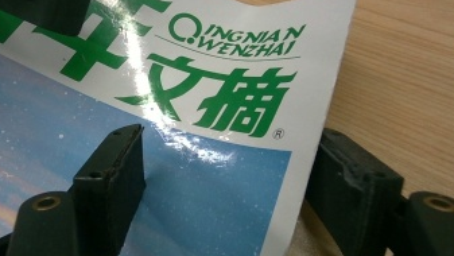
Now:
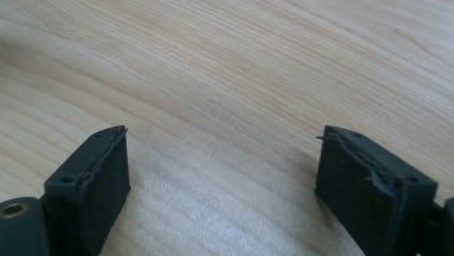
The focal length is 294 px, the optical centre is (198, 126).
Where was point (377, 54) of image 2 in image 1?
out of view
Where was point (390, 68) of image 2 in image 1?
out of view
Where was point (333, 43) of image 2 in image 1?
out of view
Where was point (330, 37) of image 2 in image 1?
[450, 52]
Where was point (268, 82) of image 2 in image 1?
[381, 110]
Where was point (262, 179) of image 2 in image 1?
hidden
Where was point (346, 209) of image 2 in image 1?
on the gripper
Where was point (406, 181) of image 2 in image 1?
on the gripper
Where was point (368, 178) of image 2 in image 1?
on the gripper
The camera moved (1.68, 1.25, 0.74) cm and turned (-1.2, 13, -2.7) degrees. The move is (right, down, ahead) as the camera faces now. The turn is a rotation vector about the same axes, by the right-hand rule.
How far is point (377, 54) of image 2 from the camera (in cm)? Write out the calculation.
Match in image 1: out of view, so can't triangulate
Depth by eye ≈ 13.5 cm
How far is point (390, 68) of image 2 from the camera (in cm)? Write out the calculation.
Match in image 1: out of view, so can't triangulate
Depth by eye ≈ 13.1 cm
